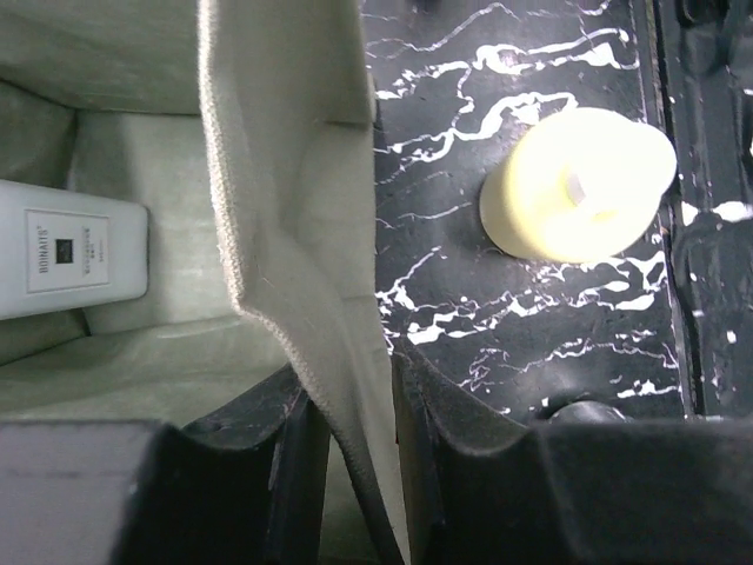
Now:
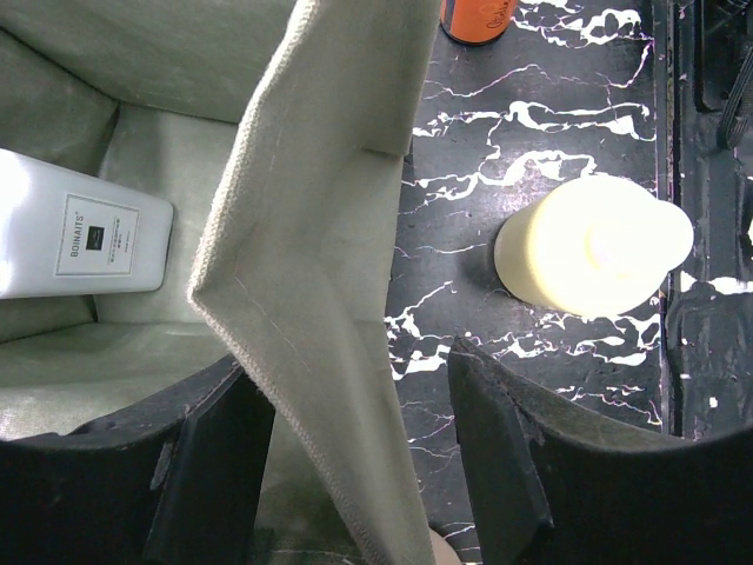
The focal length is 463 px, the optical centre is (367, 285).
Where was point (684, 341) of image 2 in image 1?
[693, 277]
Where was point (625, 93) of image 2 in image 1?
[599, 20]
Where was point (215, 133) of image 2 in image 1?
[176, 127]
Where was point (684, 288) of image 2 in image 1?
[687, 221]
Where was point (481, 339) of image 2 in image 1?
[479, 302]
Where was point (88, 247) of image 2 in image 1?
[59, 261]
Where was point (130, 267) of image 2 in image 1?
[108, 277]
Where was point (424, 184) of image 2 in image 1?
[397, 149]
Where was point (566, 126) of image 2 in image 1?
[540, 65]
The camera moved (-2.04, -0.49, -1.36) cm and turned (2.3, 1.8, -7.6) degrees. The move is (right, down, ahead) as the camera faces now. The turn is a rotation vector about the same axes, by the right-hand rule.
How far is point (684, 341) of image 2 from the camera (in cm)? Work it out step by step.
Match in image 1: (693, 277)
Lens distortion: small
Without the rotation = (693, 277) rotated by (-2.3, -1.8, 7.6) degrees = (669, 337)
Shift in x = 669 - 684 = -15 px
Pixels from centre = 669 - 367 = 302 px
Depth = (focal length · move right - pixels from centre · move ahead) / shift = (463 · (-2.04) - 302 · (-1.36)) / (-15) = (-944.52 - (-410.72)) / (-15) = -533.8 / (-15) = 35.6 cm
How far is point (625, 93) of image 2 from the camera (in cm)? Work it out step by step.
Match in image 1: (599, 20)
Lens distortion: small
Without the rotation = (599, 20) rotated by (-2.3, -1.8, 7.6) degrees = (607, 79)
Shift in x = 607 - 625 = -18 px
Pixels from centre = 607 - 367 = 240 px
Depth = (focal length · move right - pixels from centre · move ahead) / shift = (463 · (-2.04) - 240 · (-1.36)) / (-18) = (-944.52 - (-326.4)) / (-18) = -618.12 / (-18) = 34.3 cm
